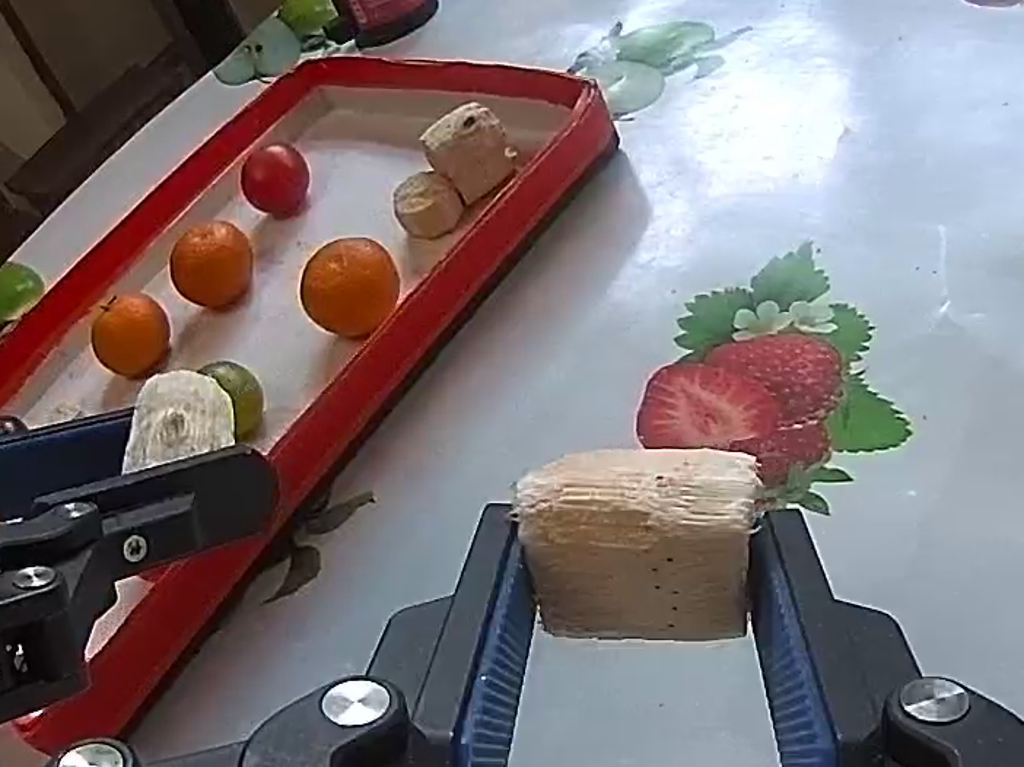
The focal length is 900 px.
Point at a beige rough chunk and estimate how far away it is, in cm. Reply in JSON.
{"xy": [632, 537], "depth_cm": 10.6}
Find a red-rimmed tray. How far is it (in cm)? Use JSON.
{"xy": [358, 110], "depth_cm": 43.4}
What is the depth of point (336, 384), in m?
0.25
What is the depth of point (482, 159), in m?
0.33
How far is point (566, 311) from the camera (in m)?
0.29
